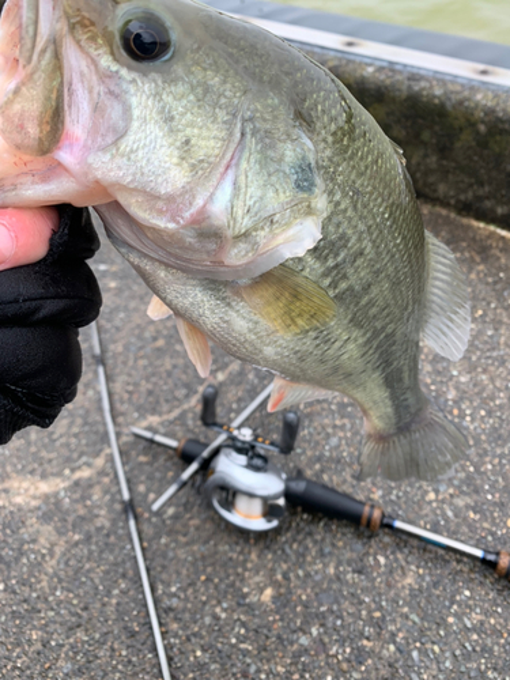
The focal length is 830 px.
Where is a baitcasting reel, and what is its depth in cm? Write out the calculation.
Position in the image: (245, 471)
Edge pixels: (214, 386), (261, 531)
Size in pixels = sqrt((261 - 214)^2 + (531 - 386)^2) = 152 px
Physical size ≈ 10.7 cm
Depth = focal length * physical size / size in pixels = 830 * 10.7 / 152 = 58.4 cm
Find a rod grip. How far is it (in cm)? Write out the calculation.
Position in the image: (332, 503)
Edge pixels: (286, 486), (381, 521)
Size in pixels = sqrt((381 - 286)^2 + (521 - 486)^2) = 101 px
Physical size ≈ 7.3 cm
Depth = focal length * physical size / size in pixels = 830 * 7.3 / 101 = 60.0 cm
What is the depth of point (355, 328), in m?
0.440
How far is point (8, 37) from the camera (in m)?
0.329
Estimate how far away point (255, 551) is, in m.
0.600
